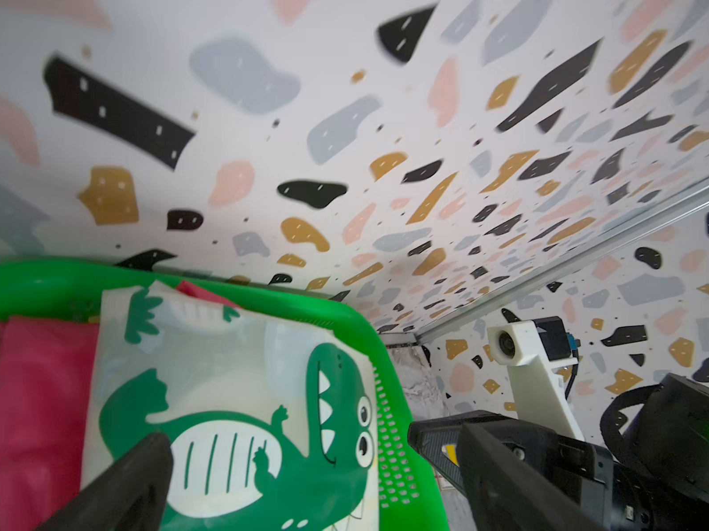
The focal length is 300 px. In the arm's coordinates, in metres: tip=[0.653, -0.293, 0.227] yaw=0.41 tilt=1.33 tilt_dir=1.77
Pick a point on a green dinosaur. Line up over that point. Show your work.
Green dinosaur: pixel (245, 480)
Going straight down, the gripper lands at: (188, 494)
Gap right in the picture ≈ 0.029 m
Gap up in the picture ≈ 0.010 m
Picture right, in the arm's axes = (cos(yaw), sin(yaw)) = (cos(0.41), sin(0.41)) = (0.917, 0.399)
Picture up, in the arm's axes = (-sin(yaw), cos(yaw)) = (-0.399, 0.917)
Move = gap right × picture right + gap up × picture up = 0.029 × (0.917, 0.399) + 0.010 × (-0.399, 0.917) = (0.023, 0.021) m
Target = tip + move = (0.653, -0.293) + (0.023, 0.021) = (0.676, -0.272) m
Length of the move = √(0.023² + 0.021²) = 0.031 m
Lined up before the move (within 0.02 m)? 0.031 ≥ 0.02, so no
